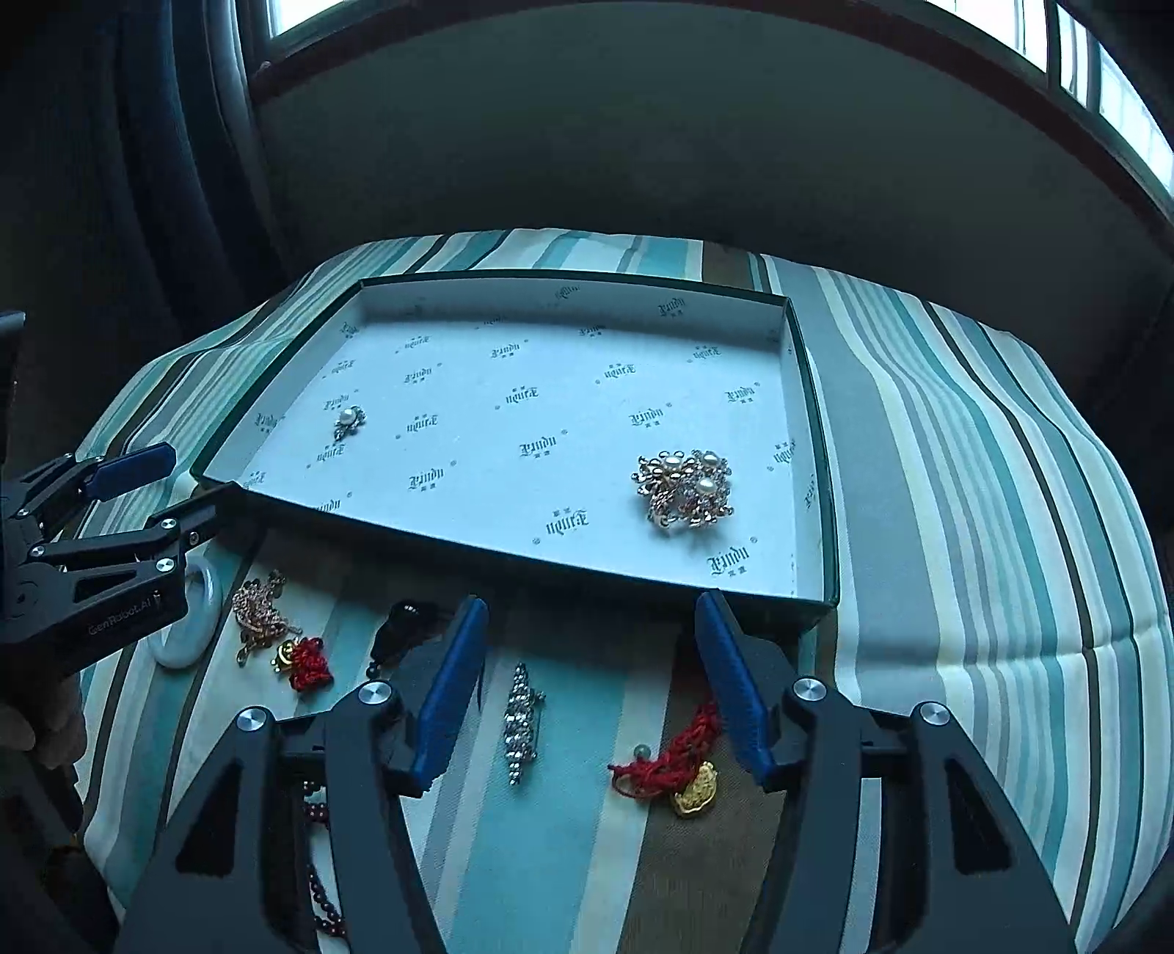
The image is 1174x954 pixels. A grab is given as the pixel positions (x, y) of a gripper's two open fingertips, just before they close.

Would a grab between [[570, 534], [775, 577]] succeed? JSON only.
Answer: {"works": false, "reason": "misses"}

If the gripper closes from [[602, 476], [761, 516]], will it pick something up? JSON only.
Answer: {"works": true}

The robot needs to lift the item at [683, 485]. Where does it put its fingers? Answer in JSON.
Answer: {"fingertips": [[612, 474], [749, 502]]}

